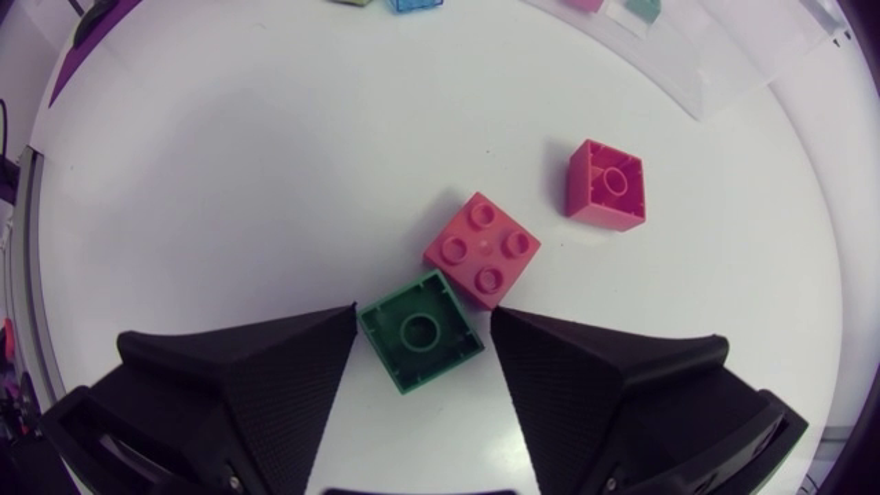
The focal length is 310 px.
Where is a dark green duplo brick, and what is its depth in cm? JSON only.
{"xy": [420, 332], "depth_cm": 10.3}
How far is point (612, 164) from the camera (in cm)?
12.5
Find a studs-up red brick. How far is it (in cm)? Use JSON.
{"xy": [484, 248], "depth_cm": 11.0}
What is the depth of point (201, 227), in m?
0.126
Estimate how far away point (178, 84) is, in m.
0.151
